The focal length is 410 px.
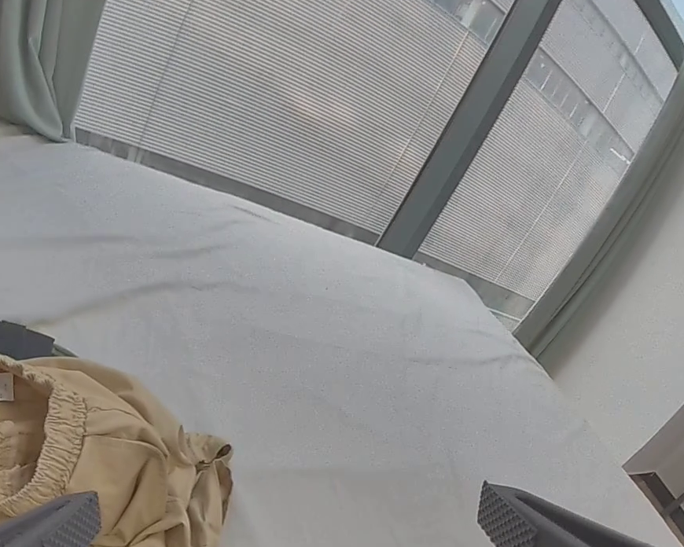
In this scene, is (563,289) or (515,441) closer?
(515,441)

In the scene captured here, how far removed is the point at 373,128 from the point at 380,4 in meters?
0.435

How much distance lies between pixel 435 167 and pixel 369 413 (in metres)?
1.190

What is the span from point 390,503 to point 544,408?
778mm

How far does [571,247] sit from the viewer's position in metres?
2.062

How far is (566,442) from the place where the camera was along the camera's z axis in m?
0.977

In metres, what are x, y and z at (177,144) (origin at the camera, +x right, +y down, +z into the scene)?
(-0.521, -0.424, 1.217)

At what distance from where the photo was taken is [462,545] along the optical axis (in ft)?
1.660

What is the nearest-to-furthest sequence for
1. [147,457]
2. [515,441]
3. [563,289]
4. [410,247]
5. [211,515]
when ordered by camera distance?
[147,457] < [211,515] < [515,441] < [410,247] < [563,289]

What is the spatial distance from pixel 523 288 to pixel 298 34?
5.352 feet

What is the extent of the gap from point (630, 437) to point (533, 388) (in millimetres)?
1075

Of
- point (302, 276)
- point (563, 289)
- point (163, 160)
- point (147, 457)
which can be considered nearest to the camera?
point (147, 457)

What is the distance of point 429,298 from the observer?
1366 mm

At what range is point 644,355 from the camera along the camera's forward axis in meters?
1.762

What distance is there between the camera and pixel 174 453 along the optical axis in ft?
1.171

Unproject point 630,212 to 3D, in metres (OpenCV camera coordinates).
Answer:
(1.457, -0.313, 1.859)

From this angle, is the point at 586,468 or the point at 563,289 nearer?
the point at 586,468

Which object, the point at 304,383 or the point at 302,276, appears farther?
the point at 302,276

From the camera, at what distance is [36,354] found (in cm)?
36.3

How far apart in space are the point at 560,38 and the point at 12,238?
1.894 m

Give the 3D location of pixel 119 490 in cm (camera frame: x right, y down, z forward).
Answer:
(-16.2, 16.3, 25.0)

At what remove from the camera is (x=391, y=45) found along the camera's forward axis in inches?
52.08

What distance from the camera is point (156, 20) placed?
0.997 metres
